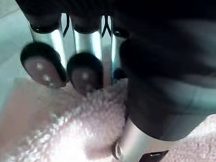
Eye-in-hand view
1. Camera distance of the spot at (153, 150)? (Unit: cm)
7.8
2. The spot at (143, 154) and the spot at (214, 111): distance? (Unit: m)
0.037
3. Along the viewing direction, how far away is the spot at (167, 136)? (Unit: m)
0.074
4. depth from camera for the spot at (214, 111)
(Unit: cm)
6.6
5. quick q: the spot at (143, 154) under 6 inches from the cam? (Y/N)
Y
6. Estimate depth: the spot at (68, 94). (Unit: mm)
119
